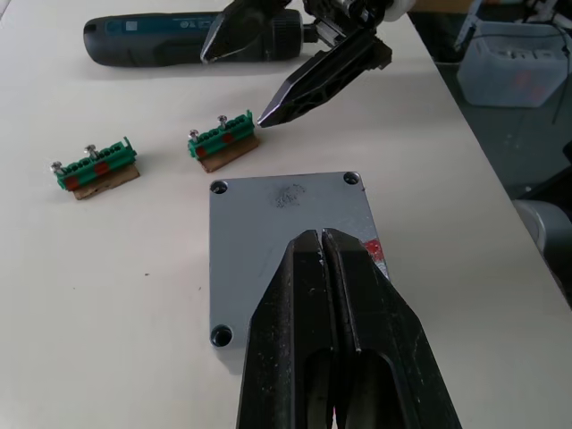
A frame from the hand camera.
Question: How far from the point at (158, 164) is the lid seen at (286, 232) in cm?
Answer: 13.3 cm

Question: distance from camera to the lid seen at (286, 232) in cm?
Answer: 14.9 cm

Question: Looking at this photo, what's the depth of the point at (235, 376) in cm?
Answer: 16.9 cm

